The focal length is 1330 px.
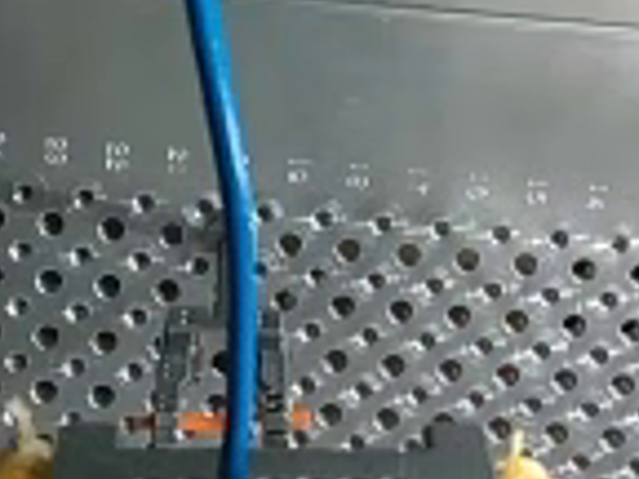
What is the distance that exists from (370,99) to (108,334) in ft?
0.394

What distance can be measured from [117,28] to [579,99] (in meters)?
0.151

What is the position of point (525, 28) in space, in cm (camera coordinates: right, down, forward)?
(6.6, -6.7, 43.4)

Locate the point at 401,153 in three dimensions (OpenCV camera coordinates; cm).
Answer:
(2.7, -2.8, 44.2)

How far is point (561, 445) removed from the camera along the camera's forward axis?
0.472 metres

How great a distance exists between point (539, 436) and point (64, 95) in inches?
7.94

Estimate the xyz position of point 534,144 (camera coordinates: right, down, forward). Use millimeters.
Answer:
(70, -31, 444)

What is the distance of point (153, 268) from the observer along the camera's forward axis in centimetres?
44.7

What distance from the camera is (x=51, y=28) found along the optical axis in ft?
1.393

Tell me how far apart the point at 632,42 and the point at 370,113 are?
3.39 inches

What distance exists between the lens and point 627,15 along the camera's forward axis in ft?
1.426

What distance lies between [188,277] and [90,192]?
4.3cm

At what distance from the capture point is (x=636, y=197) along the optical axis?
0.451m

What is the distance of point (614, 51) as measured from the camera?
437mm

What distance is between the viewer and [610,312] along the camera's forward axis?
46.1cm

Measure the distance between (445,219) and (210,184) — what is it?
79 mm

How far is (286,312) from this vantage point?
0.452 metres

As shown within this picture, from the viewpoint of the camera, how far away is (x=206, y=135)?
1.430ft
